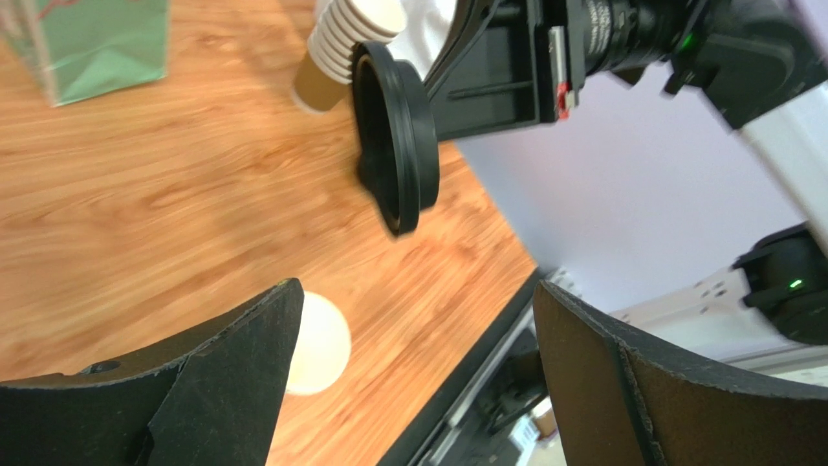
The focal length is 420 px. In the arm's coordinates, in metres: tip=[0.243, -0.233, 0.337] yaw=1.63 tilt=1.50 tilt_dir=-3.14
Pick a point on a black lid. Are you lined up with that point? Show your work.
Black lid: pixel (395, 120)
Spot straight below the gripper: (197, 429)
Gap right in the image: about -0.025 m (measured in the arm's xy plane; from this camera angle, the point appears right of the landing spot)
Gap up in the image: about 0.054 m
Image right, in the arm's axes = (cos(yaw), sin(yaw)) = (cos(1.63), sin(1.63)) = (-0.059, 0.998)
Image up, in the arm's axes = (-sin(yaw), cos(yaw)) = (-0.998, -0.059)
Move = gap right * image right + gap up * image up = -0.025 * (-0.059, 0.998) + 0.054 * (-0.998, -0.059) = (-0.052, -0.028) m
Goal = tip + move = (0.243, -0.233) + (-0.052, -0.028) = (0.191, -0.261) m
Distance to move = sqrt((-0.052)^2 + (-0.028)^2) = 0.059 m
Lined up (within 0.02 m)? 0.059 >= 0.02, so no
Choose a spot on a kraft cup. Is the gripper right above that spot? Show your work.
Kraft cup: pixel (323, 342)
Spot straight below the gripper: (197, 429)
Gap right in the image: about 0.069 m
Gap up in the image: about 0.070 m
Image right, in the arm's axes = (cos(yaw), sin(yaw)) = (cos(1.63), sin(1.63)) = (-0.059, 0.998)
Image up, in the arm's axes = (-sin(yaw), cos(yaw)) = (-0.998, -0.059)
Move = gap right * image right + gap up * image up = 0.069 * (-0.059, 0.998) + 0.070 * (-0.998, -0.059) = (-0.074, 0.065) m
Goal = tip + move = (0.243, -0.233) + (-0.074, 0.065) = (0.169, -0.168) m
Distance to move = sqrt((-0.074)^2 + 0.065^2) = 0.098 m
Lined up (within 0.02 m)? 0.098 >= 0.02, so no
